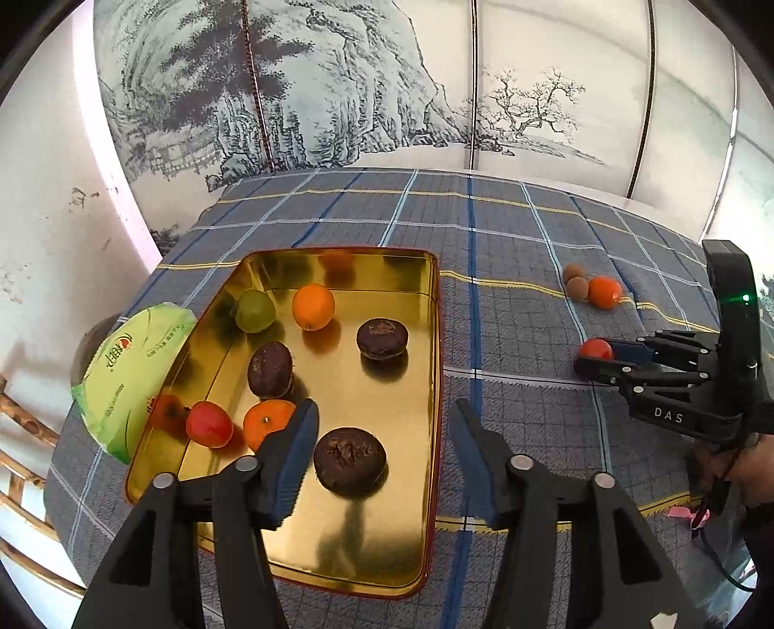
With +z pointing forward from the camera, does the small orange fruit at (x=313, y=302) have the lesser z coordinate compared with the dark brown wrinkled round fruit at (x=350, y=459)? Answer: No.
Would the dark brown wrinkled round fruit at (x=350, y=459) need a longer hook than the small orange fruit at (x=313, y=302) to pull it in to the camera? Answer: No.
